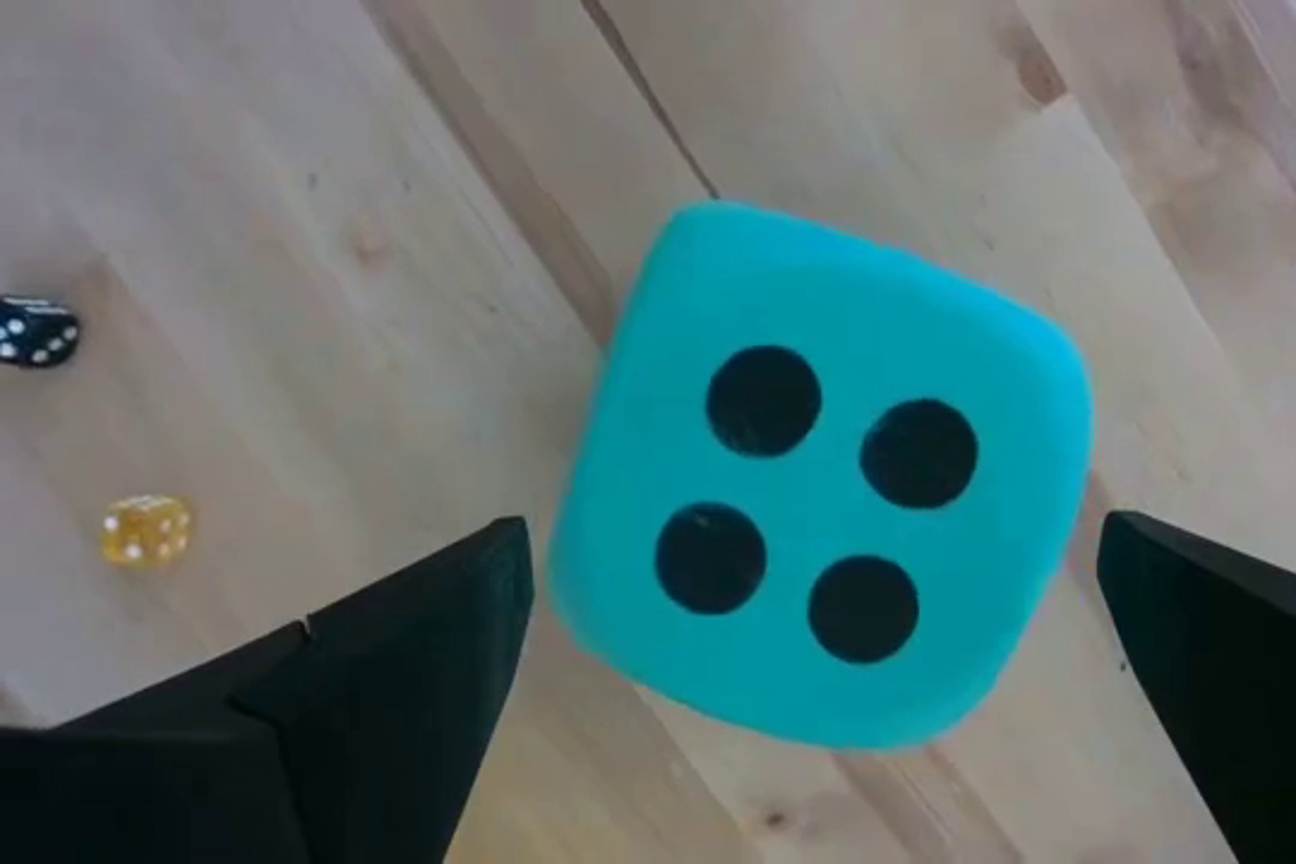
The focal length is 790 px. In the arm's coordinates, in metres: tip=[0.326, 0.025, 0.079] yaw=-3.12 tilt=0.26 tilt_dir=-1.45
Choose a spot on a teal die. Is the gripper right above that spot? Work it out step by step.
Teal die: at (829, 476)
Going straight down, the gripper lands at: (836, 540)
Offset right in the image ≈ -0.002 m
Offset up in the image ≈ 0.010 m
Image right, in the arm's axes = (cos(yaw), sin(yaw)) = (cos(-3.12), sin(-3.12)) = (-1.000, -0.022)
Image up, in the arm's axes = (-sin(yaw), cos(yaw)) = (0.022, -1.000)
Move = offset right · image right + offset up · image up = -0.002 · (-1.000, -0.022) + 0.010 · (0.022, -1.000) = (0.002, -0.010) m
Goal = tip + move = (0.326, 0.025) + (0.002, -0.010) = (0.328, 0.015) m
Length of the move = √(0.002² + (-0.010)²) = 0.010 m
Lined up (within 0.02 m)? 0.010 < 0.02, so yes
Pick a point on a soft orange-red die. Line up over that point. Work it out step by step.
Soft orange-red die: at (147, 526)
Going straight down, the gripper lands at: (836, 540)
Offset right in the image ≈ -0.163 m
Offset up in the image ≈ -0.014 m
Image right, in the arm's axes = (cos(yaw), sin(yaw)) = (cos(-3.12), sin(-3.12)) = (-1.000, -0.022)
Image up, in the arm's axes = (-sin(yaw), cos(yaw)) = (0.022, -1.000)
Move = offset right · image right + offset up · image up = -0.163 · (-1.000, -0.022) + (-0.014) · (0.022, -1.000) = (0.163, 0.018) m
Goal = tip + move = (0.326, 0.025) + (0.163, 0.018) = (0.489, 0.043) m
Length of the move = √(0.163² + 0.018²) = 0.164 m
Lined up before the move (within 0.02 m)? 0.164 ≥ 0.02, so no
